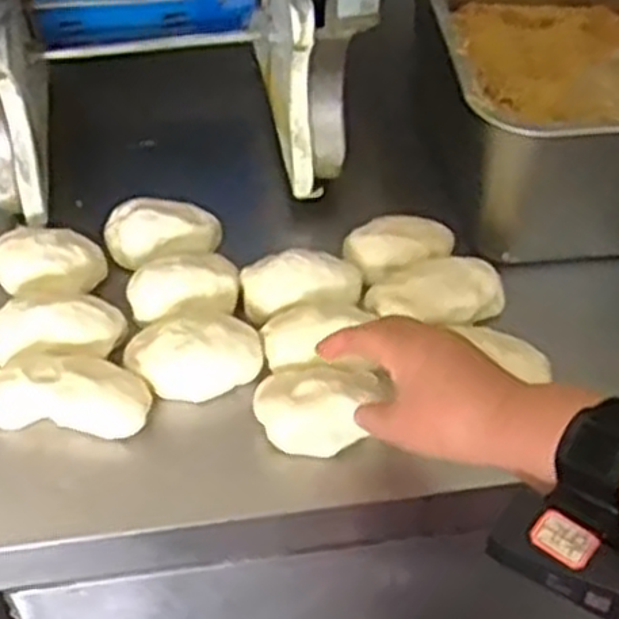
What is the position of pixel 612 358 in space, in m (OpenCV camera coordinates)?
(0.235, 0.038, 0.759)

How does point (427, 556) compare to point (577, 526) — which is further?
point (427, 556)

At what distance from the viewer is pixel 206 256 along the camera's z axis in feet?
2.390

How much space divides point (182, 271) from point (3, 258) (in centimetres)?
14.3

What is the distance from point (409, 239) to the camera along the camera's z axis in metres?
0.739

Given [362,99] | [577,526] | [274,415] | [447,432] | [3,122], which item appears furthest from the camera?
[362,99]

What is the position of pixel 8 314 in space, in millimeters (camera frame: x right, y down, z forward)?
(-212, 4, 686)

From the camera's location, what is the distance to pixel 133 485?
66.2 centimetres

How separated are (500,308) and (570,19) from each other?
1.178 feet

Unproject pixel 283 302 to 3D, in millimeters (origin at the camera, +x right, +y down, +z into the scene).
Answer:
(-19, -5, 710)

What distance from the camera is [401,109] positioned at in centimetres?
98.0

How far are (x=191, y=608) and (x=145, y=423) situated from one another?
0.153 meters

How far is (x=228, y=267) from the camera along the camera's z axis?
722mm

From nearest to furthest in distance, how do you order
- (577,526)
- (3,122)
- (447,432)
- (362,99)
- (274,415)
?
(577,526) < (447,432) < (274,415) < (3,122) < (362,99)

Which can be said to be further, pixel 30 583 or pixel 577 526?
pixel 30 583

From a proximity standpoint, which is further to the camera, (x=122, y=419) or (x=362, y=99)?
(x=362, y=99)

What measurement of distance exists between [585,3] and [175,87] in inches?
15.86

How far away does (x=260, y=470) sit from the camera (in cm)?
66.3

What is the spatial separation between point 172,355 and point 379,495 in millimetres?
169

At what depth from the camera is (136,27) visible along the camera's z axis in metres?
0.796

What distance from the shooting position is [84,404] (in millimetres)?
644

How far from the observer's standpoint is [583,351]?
76.3 centimetres

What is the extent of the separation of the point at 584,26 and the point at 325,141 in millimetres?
321
